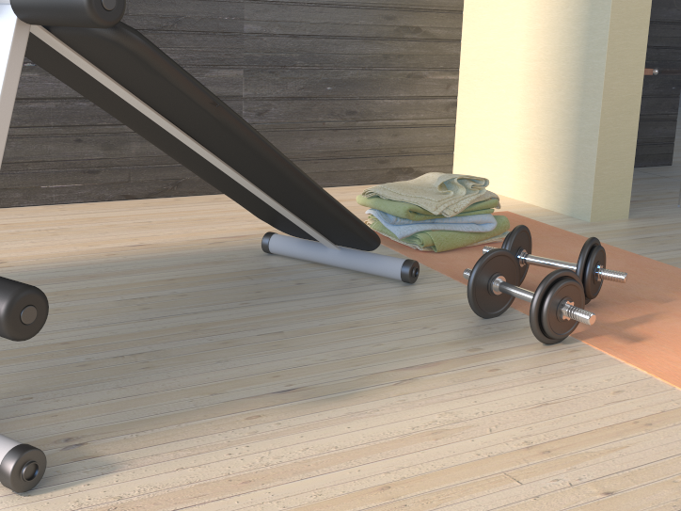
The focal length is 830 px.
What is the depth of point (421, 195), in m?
2.716
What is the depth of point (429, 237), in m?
2.791
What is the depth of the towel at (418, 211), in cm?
279.8
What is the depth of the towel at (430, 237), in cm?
278.8
